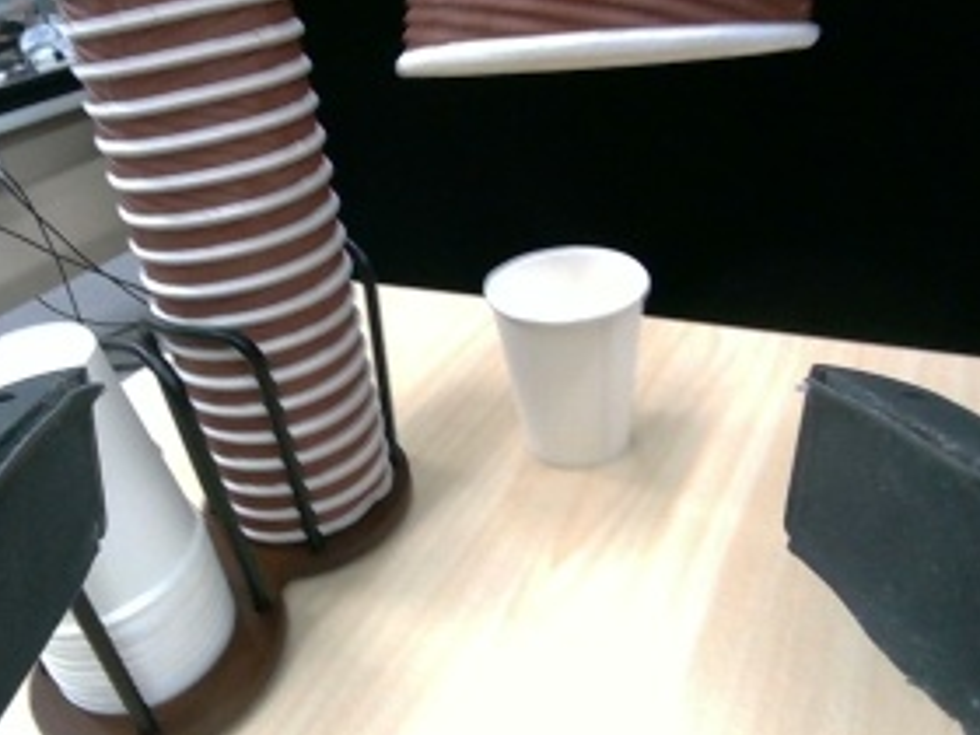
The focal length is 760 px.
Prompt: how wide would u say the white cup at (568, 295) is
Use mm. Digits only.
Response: 60

